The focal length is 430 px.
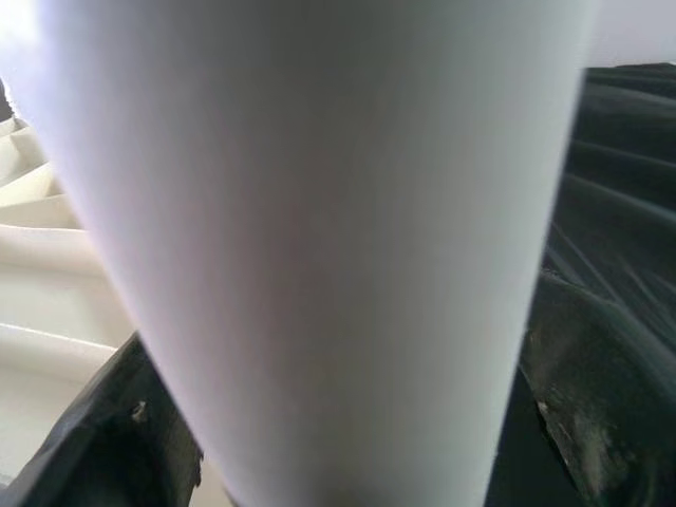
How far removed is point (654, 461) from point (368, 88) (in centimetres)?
6.1

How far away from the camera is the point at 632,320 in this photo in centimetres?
6.2

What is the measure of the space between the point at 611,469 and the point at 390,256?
1.88 inches

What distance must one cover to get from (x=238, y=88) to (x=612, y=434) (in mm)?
68

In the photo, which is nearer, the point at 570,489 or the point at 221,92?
the point at 221,92

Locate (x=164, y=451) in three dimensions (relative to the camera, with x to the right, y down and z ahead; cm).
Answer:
(-2.7, 3.1, 6.5)

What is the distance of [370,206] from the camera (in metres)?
0.043

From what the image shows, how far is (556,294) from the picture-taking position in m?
0.070

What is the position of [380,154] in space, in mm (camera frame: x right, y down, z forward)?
(4, -9, 41)

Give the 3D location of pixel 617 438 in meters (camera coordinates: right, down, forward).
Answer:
(0.040, 0.027, 0.060)

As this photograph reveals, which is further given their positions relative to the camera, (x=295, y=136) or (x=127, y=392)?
(x=127, y=392)

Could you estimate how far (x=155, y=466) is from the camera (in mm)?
64

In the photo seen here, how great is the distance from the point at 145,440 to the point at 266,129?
0.169 ft

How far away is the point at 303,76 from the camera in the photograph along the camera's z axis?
3.6 cm

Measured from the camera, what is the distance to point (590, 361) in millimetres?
64

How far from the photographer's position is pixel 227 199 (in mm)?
40

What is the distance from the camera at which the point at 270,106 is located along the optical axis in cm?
3.7

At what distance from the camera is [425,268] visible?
0.050 metres

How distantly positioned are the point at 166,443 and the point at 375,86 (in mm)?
60

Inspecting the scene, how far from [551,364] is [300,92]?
0.200 ft
